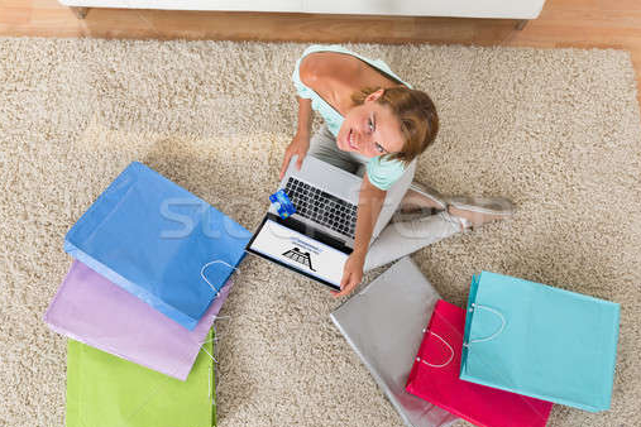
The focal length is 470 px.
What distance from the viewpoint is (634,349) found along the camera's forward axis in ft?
4.77

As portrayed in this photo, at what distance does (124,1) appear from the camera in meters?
1.53

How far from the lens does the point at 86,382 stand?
4.46 feet

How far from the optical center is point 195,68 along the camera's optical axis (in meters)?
1.63

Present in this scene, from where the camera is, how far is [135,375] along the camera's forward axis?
53.2 inches

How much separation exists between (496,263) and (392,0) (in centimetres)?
89

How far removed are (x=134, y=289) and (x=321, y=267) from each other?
0.53 m

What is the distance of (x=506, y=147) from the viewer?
62.2 inches

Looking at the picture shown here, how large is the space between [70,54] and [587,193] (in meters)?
1.81

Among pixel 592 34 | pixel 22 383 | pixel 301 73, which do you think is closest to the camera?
pixel 301 73

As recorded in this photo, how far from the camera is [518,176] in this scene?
1560 millimetres

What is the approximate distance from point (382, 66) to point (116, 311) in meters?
0.99

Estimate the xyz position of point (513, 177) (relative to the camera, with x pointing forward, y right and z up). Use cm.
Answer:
(156, 65, 12)

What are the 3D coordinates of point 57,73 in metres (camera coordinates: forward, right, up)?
(1.63, -0.89, 0.47)

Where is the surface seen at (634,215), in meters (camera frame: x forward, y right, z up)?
(1.53, 1.04, -0.01)

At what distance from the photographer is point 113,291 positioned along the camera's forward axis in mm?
1380

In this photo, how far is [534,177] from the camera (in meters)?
1.56

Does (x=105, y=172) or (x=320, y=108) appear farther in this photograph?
(x=105, y=172)

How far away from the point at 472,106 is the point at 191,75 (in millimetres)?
968

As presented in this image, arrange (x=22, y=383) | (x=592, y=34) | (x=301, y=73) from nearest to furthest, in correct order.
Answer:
(x=301, y=73) < (x=22, y=383) < (x=592, y=34)

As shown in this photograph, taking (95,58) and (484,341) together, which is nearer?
(484,341)

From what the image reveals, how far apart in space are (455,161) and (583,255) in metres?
0.51

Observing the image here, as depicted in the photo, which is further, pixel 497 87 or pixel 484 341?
pixel 497 87
